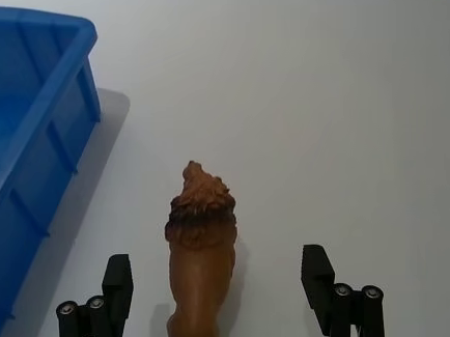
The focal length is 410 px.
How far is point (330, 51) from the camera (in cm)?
34.9
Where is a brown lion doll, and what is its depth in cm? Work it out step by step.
Pixel: (201, 252)
Endpoints: (169, 256), (234, 256)
Apparent size = 234 − 169 = 65 px
Physical size ≈ 3.0 cm
Depth = focal length × physical size / apparent size = 410 × 3.0 / 65 = 18.9 cm
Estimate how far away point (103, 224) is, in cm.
24.9
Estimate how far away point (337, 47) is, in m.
0.352
